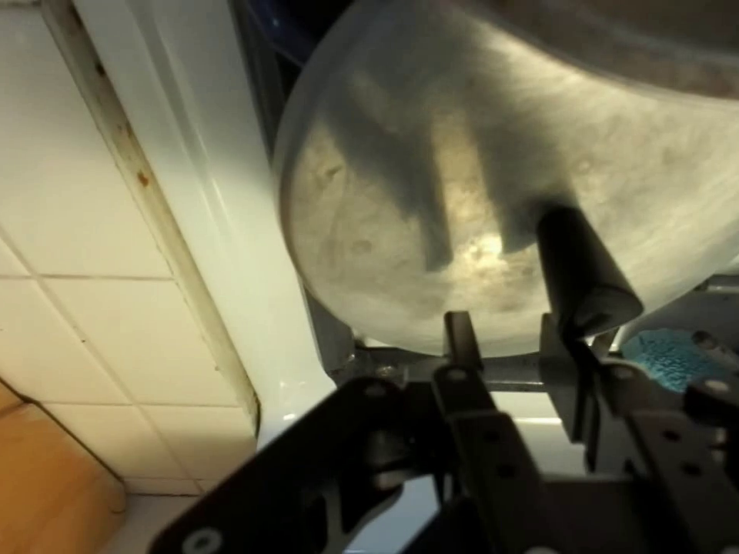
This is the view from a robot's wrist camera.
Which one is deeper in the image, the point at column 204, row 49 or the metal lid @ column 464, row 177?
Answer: the point at column 204, row 49
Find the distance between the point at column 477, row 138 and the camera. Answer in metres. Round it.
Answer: 0.13 metres
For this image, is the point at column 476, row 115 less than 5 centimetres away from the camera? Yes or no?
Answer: no
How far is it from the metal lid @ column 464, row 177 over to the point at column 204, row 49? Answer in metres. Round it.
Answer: 0.09 metres
